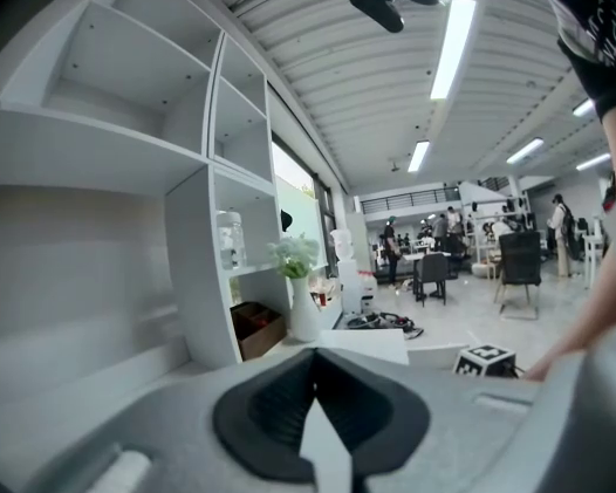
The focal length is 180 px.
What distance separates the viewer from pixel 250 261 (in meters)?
0.62

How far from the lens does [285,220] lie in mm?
1909

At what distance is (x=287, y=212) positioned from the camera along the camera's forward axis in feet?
6.76

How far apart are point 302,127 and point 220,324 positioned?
7.874 ft

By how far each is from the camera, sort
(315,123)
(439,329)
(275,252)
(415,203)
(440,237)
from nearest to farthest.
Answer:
(275,252), (439,329), (315,123), (440,237), (415,203)

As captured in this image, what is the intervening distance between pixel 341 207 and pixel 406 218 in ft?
5.50

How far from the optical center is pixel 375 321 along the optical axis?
5.677ft

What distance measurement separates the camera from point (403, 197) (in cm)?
396.5

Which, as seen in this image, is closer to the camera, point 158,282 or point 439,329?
point 158,282

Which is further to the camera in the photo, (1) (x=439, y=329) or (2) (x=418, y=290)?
(2) (x=418, y=290)

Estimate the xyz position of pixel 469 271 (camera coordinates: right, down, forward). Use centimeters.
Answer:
(397.4, 52.0, 344.4)

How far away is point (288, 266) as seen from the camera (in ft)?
1.64

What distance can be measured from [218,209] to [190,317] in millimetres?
401

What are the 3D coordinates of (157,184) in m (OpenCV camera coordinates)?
(-0.389, -0.170, 0.371)

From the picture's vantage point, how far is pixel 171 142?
1.308 feet

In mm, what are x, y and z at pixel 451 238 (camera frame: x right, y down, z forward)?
(3289, -251, 3430)

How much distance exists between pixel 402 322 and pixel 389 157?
310.3cm

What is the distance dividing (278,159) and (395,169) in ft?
7.65

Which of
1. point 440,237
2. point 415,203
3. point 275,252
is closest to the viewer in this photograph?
point 275,252

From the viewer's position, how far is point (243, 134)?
65.6 centimetres

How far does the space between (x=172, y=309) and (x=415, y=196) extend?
4794 millimetres

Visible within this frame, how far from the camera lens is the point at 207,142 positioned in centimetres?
36.4

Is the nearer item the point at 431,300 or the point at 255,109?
the point at 255,109
